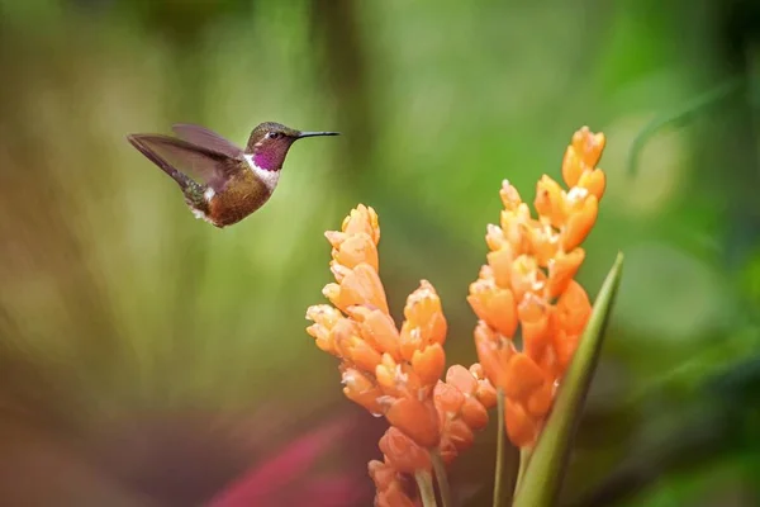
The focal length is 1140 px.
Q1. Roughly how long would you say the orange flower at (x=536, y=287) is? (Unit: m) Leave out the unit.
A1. 0.095

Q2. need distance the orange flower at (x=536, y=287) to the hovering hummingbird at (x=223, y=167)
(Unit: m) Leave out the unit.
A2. 0.108

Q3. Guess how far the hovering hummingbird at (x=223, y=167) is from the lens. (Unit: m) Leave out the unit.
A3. 0.366

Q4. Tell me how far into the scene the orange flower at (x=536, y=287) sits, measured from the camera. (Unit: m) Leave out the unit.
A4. 0.337

